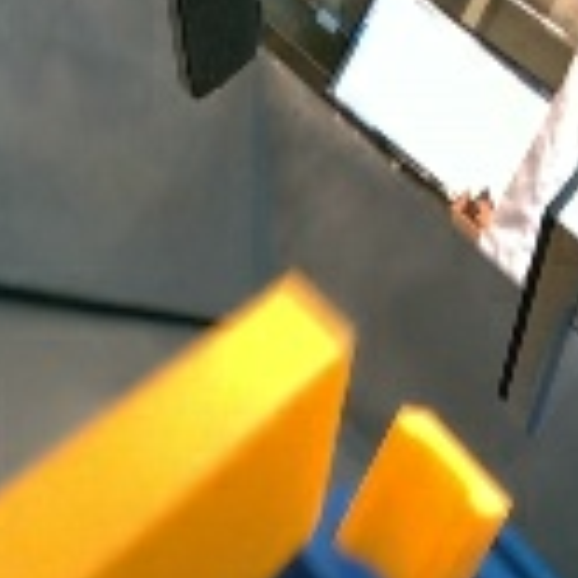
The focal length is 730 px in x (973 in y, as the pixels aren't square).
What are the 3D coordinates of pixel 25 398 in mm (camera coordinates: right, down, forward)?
(-122, 39, 343)

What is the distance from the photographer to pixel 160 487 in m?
0.124

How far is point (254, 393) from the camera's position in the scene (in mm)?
139

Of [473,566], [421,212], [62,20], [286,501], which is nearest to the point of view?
[286,501]

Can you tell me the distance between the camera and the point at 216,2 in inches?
6.31

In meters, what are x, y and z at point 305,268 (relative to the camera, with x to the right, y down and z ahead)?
(0.015, -0.013, 0.627)

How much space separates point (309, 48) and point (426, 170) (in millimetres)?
1403

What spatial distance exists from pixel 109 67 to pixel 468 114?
6.553 ft

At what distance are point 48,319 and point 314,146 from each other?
0.995 ft

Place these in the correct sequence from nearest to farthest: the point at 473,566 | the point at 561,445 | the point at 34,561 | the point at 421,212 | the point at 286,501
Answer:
1. the point at 34,561
2. the point at 286,501
3. the point at 473,566
4. the point at 561,445
5. the point at 421,212

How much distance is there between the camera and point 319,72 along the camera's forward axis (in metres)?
3.577

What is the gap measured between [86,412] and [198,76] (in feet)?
0.760

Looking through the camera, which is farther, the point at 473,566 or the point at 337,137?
the point at 337,137

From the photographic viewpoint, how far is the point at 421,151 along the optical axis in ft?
7.852

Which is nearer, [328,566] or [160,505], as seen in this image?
[160,505]

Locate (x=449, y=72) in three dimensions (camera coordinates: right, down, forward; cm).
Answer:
(52.8, -53.1, 238.4)

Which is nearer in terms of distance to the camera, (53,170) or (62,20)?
(53,170)

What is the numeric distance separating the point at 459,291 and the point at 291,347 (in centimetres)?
44.4

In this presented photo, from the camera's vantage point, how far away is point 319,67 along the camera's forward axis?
357.3 centimetres

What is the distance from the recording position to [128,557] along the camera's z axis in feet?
0.394

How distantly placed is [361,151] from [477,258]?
0.127 metres

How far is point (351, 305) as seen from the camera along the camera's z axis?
60.2 cm

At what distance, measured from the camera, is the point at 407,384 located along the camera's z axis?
568mm
